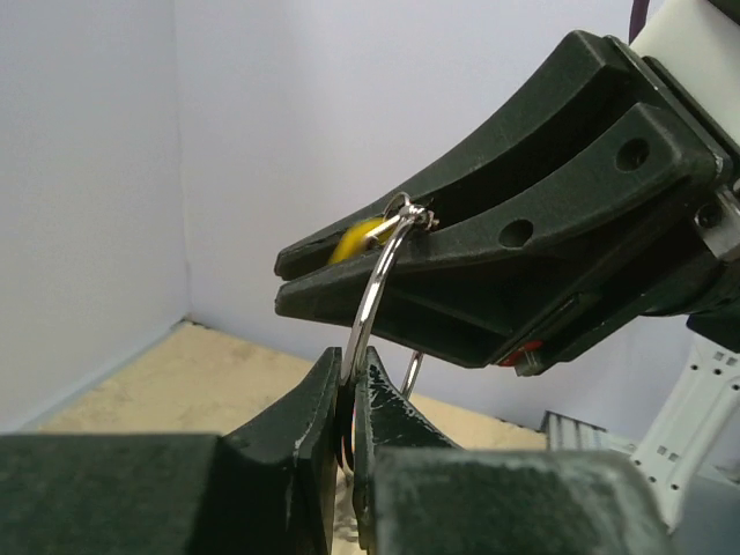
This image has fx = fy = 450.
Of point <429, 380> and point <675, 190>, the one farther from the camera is point <429, 380>.
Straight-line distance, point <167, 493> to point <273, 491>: 16 millimetres.
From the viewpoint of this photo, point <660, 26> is 136 millimetres away.
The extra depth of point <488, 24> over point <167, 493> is 569 millimetres.
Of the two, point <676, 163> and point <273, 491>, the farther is point <676, 163>.
